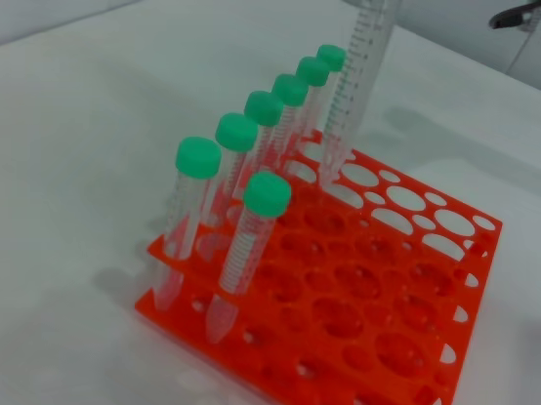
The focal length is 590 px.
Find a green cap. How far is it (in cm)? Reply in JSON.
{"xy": [269, 190], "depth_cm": 26.3}
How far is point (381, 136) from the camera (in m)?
0.60
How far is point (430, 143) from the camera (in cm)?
61.5
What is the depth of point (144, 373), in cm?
31.3
